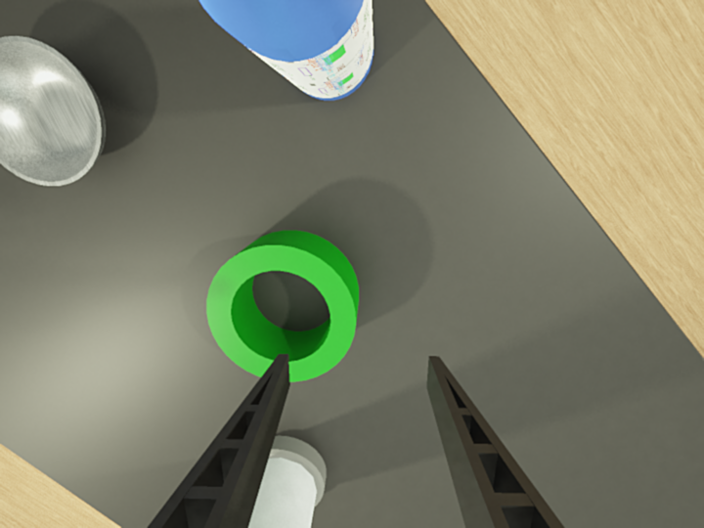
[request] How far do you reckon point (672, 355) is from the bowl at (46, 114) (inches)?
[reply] ~21.6 in
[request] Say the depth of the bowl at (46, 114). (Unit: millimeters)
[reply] ~270 mm
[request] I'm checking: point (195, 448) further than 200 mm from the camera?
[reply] Yes
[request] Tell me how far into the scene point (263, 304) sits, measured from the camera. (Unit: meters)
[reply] ~0.313 m
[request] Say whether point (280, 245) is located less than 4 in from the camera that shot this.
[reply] No
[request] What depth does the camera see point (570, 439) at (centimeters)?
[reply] ~33.6 cm
